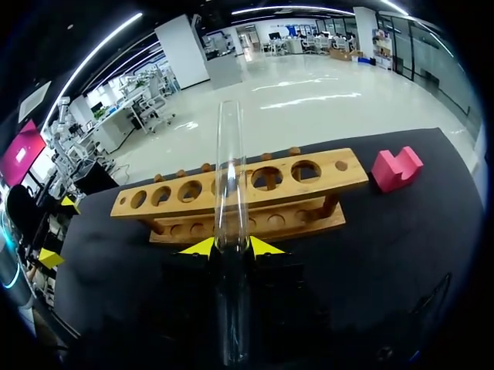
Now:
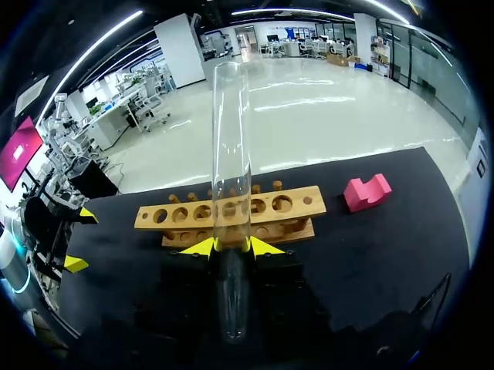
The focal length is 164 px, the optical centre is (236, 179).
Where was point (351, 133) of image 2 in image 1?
[359, 127]
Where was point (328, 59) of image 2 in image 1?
[331, 55]
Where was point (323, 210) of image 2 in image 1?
[364, 178]
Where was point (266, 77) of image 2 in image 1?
[270, 75]
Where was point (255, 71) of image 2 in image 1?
[259, 69]
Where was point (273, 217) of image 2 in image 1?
[295, 191]
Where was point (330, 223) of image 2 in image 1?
[361, 207]
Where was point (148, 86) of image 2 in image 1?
[152, 88]
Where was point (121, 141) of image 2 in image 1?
[127, 143]
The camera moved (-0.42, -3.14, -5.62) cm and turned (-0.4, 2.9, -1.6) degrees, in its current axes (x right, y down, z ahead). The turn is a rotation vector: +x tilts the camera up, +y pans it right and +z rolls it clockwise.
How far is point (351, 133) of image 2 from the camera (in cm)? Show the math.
Match in image 1: (359, 127)
Lens distortion: too large to triangulate
Depth by eye: about 156.6 cm
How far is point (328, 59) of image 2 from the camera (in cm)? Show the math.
Match in image 1: (331, 55)
Lens distortion: too large to triangulate
Depth by eye: about 378.9 cm
